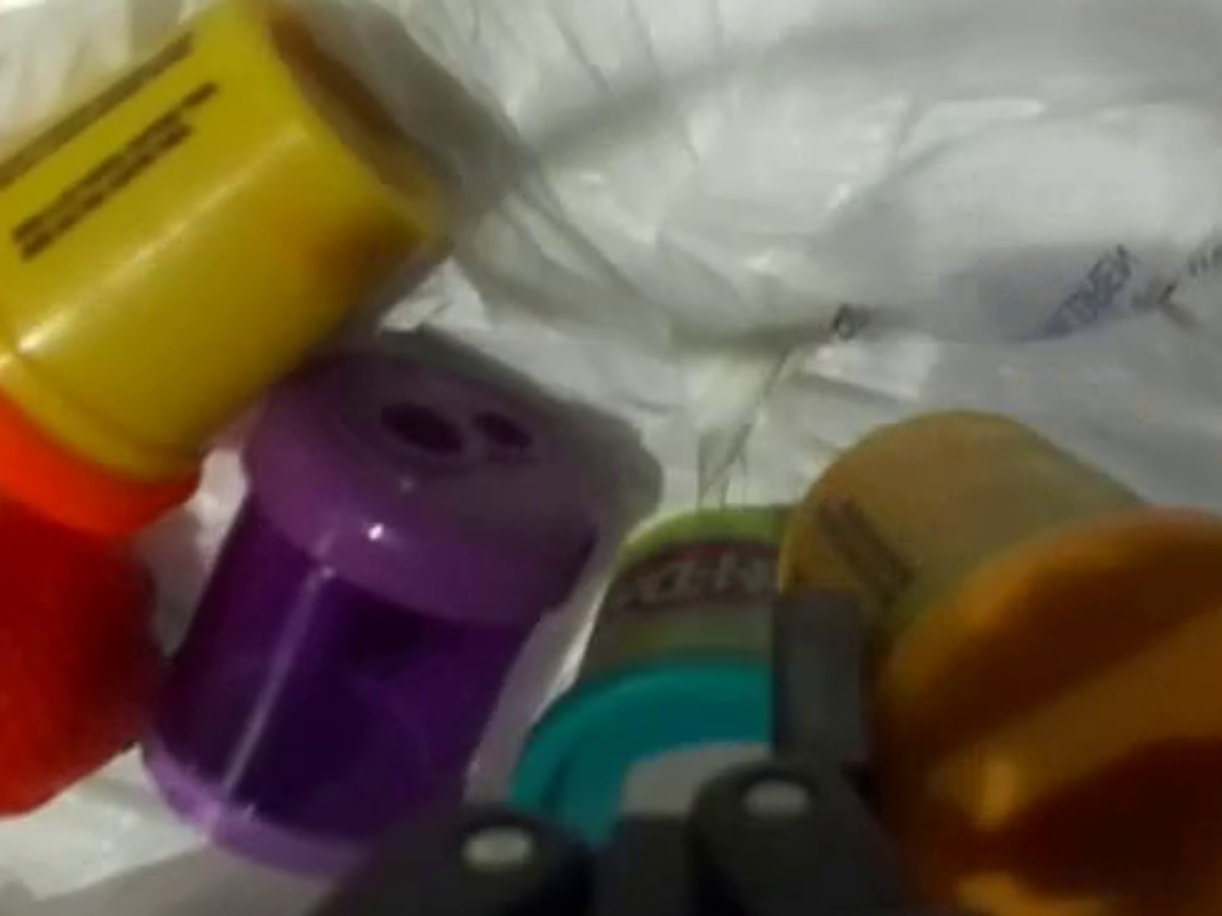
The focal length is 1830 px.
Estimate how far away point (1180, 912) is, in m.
0.153
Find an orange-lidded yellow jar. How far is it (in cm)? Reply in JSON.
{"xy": [1153, 790], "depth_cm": 15.2}
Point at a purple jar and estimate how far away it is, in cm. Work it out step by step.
Pixel: (344, 643)
Endpoints: (210, 832), (507, 372)
Size in pixels = sqrt((507 - 210)^2 + (832 - 372)^2) = 548 px
True size ≈ 7.1 cm
Depth = focal length * true size / size in pixels = 1830 * 7.1 / 548 = 23.7 cm
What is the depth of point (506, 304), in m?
0.246
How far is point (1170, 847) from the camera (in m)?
0.153
